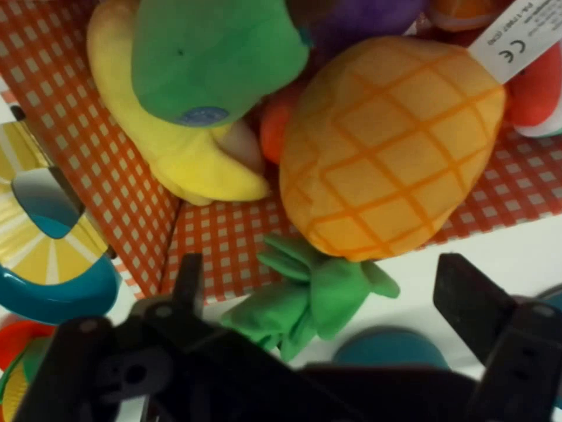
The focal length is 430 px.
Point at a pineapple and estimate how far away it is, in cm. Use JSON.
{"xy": [390, 147], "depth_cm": 15.8}
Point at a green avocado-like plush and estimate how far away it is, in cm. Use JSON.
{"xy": [214, 58], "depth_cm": 15.1}
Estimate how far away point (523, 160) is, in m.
0.23
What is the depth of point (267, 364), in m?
0.09
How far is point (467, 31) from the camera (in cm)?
20.7
